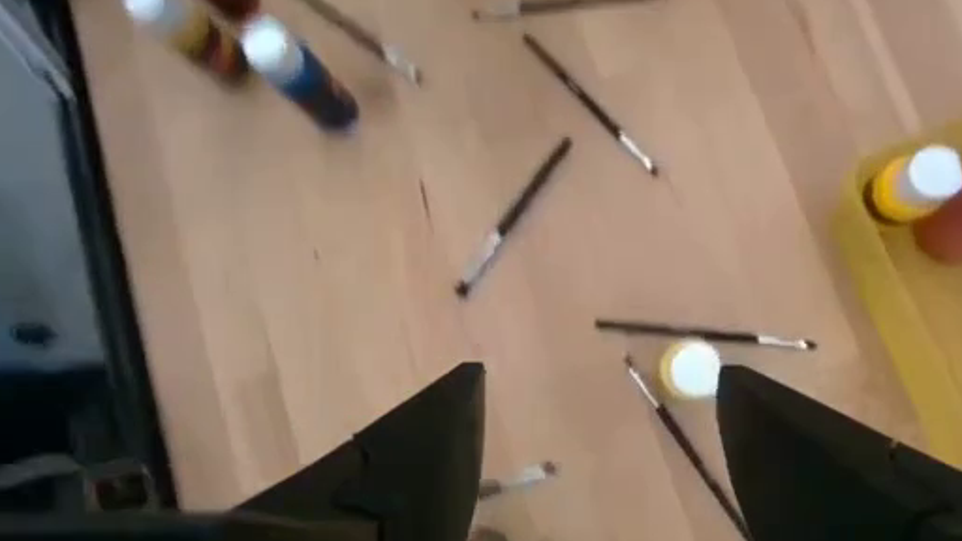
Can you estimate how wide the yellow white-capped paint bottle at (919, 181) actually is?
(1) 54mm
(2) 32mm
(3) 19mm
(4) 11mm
(2)
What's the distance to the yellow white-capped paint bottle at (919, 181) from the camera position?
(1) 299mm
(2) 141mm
(1)
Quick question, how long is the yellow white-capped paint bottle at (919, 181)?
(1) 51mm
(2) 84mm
(1)
